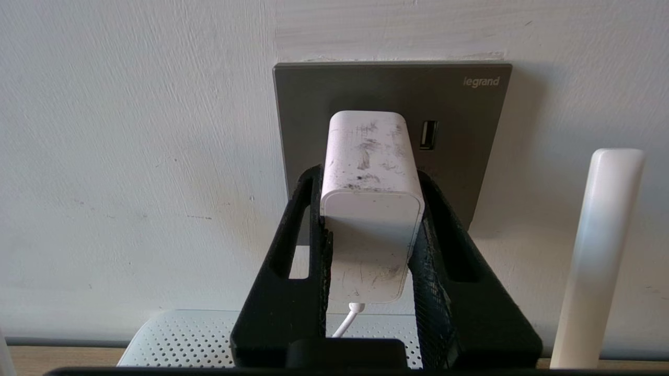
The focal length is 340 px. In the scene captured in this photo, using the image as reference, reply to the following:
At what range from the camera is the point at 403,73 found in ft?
0.420

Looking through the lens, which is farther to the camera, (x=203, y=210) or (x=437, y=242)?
(x=203, y=210)

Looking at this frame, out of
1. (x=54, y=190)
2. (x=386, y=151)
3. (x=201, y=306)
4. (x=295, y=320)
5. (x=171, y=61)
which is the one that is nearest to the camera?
(x=295, y=320)

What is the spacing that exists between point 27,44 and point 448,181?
0.186 metres

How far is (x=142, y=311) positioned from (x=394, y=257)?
18.9cm

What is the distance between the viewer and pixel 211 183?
0.167 m

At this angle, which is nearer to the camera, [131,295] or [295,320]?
[295,320]

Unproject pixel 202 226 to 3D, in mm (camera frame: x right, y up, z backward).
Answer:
(-70, -18, -181)

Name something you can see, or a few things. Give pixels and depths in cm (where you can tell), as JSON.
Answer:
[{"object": "antenna", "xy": [596, 250]}, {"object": "adapter", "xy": [372, 172], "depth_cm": 10.2}, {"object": "wall socket", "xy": [470, 105], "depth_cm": 13.3}, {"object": "router", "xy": [183, 335], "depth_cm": 20.3}]

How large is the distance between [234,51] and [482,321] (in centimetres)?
12.7

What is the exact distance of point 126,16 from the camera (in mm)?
131

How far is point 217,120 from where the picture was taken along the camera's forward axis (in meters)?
0.150

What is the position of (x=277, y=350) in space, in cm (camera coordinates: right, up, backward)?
(-1.1, -3.0, -6.5)

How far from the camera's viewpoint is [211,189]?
16.8cm

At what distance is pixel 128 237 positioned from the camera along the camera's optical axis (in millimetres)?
188

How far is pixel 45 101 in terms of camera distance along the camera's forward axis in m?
0.150

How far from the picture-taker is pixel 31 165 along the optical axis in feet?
0.550
